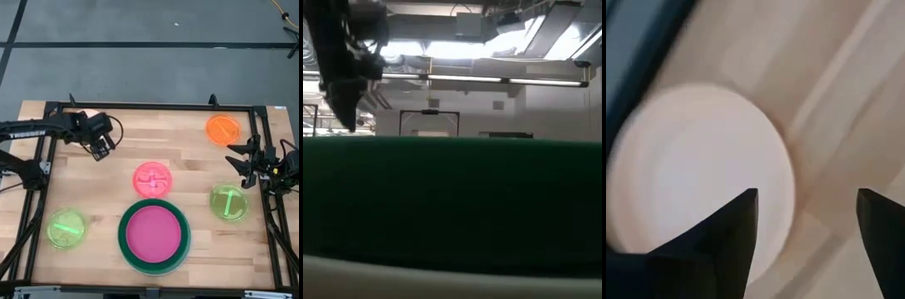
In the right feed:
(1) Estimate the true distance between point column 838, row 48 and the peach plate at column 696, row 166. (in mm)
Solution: Around 170 mm, point to point.
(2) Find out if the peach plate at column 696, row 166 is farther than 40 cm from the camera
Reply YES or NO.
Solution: NO
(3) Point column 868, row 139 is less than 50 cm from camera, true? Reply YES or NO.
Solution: YES
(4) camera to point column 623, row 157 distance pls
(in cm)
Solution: Somewhere near 29.7 cm.
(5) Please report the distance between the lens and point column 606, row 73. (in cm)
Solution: Estimated at 34.4 cm.
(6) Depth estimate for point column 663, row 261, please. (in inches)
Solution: About 1.5 in.
